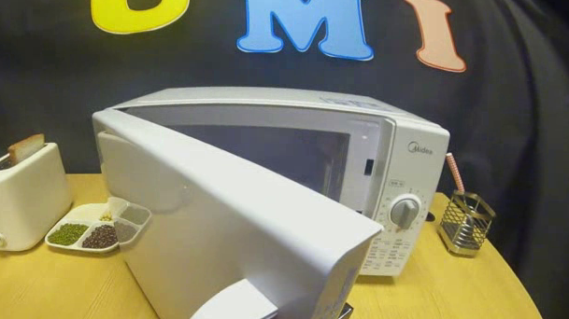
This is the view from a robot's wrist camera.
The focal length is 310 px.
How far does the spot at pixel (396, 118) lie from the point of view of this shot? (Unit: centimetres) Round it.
32 cm.
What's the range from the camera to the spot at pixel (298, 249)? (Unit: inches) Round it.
4 in.
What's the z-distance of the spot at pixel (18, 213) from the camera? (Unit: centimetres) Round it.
35 cm.
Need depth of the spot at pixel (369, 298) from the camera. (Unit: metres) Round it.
0.35 m.
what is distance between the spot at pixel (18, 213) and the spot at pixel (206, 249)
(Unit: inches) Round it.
17 in.
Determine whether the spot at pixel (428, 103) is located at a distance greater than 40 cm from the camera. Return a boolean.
True
